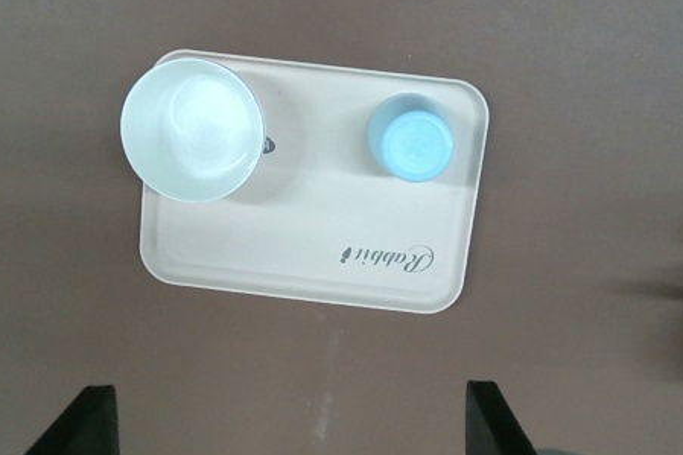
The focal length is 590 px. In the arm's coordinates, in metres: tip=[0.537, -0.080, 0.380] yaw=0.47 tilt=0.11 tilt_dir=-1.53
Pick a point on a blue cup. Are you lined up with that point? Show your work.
Blue cup: at (409, 134)
Going straight down, the gripper lands at: (340, 158)
Offset right in the picture ≈ 0.057 m
Offset up in the picture ≈ 0.033 m
Picture right, in the arm's axes = (cos(yaw), sin(yaw)) = (cos(0.47), sin(0.47)) = (0.892, 0.453)
Picture up, in the arm's axes = (-sin(yaw), cos(yaw)) = (-0.453, 0.892)
Move = offset right × picture right + offset up × picture up = 0.057 × (0.892, 0.453) + 0.033 × (-0.453, 0.892) = (0.036, 0.055) m
Goal = tip + move = (0.537, -0.080) + (0.036, 0.055) = (0.573, -0.025) m
Distance to move = √(0.036² + 0.055²) = 0.066 m
Lined up (within 0.02 m)? 0.066 ≥ 0.02, so no
